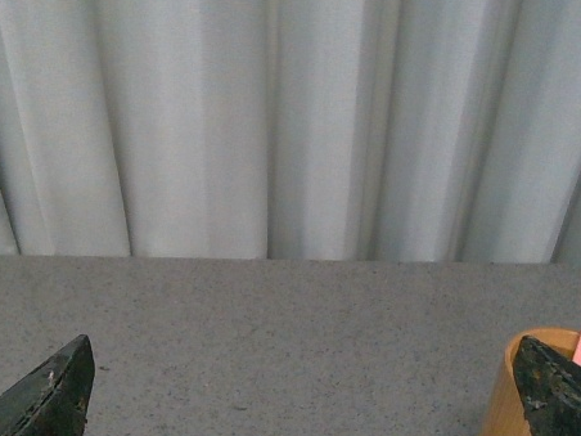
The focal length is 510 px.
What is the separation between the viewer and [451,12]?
52.1 cm

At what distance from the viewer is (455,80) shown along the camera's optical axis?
54.4 cm

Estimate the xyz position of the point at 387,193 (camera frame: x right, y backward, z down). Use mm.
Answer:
(119, -647, -30)

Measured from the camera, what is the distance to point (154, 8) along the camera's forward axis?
497 millimetres

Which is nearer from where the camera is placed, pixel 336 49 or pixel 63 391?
pixel 63 391

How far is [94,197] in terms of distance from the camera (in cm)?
57.6

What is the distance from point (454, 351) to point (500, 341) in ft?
0.17

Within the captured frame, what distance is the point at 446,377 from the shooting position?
1.550 ft

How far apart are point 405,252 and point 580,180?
0.22 metres

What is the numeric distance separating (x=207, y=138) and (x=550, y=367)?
0.49 metres

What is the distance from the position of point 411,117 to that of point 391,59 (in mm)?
68

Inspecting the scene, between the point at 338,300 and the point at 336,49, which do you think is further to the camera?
the point at 338,300

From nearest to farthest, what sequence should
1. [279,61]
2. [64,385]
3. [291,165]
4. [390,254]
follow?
[64,385]
[279,61]
[291,165]
[390,254]

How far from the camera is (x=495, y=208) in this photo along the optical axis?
663 mm

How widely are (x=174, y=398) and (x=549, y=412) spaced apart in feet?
1.29

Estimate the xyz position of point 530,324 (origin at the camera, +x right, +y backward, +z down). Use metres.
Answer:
(0.248, -0.545, 0.111)

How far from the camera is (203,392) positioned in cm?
44.1

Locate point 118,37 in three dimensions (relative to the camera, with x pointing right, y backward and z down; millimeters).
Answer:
(-179, -525, -188)

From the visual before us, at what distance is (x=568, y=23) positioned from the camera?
0.54m

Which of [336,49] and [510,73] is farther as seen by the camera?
[510,73]

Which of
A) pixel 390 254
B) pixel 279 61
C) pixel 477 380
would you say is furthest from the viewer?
pixel 390 254

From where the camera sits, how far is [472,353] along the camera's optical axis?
503 millimetres

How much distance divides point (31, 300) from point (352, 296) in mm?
355
